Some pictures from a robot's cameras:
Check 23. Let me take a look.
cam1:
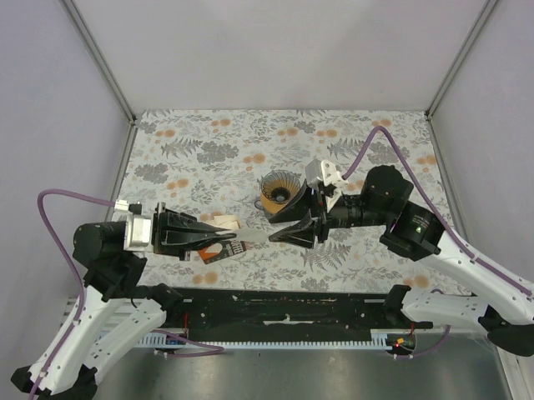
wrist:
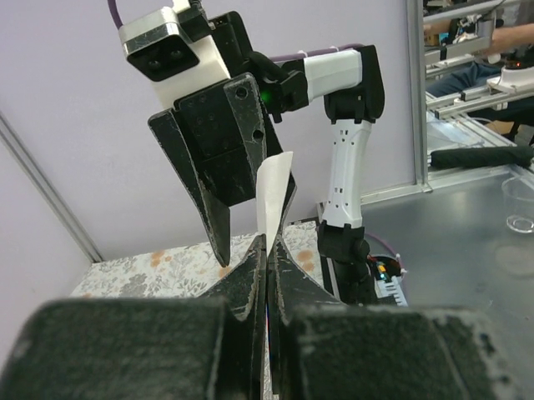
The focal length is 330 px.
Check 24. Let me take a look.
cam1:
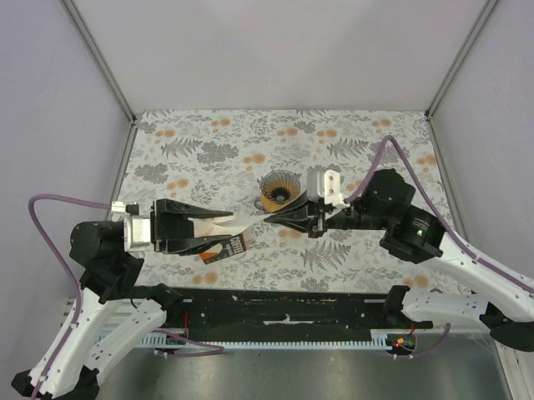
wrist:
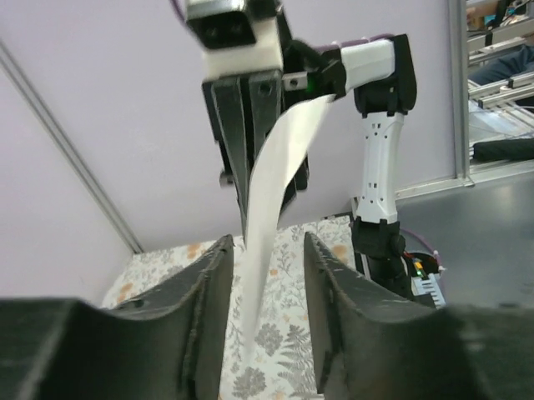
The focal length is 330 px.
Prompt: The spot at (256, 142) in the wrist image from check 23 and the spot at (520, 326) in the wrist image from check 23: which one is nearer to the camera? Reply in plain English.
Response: Should be the spot at (256, 142) in the wrist image from check 23.

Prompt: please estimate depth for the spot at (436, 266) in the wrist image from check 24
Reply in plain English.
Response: Estimated at 645 mm.

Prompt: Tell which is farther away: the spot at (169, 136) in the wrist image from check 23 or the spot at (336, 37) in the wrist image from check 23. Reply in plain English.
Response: The spot at (336, 37) in the wrist image from check 23 is deeper.

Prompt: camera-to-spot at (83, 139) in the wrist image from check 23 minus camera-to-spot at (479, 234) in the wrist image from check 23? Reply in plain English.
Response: Around 155 mm deeper.

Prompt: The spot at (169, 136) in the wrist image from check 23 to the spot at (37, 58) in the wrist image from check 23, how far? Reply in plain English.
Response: Looks like 746 mm.

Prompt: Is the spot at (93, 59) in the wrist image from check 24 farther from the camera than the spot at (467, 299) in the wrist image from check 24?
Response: Yes.

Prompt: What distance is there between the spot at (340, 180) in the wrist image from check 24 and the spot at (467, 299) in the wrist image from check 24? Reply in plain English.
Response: It comes to 436 mm.

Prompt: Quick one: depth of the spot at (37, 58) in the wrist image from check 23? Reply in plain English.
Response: 750 mm.

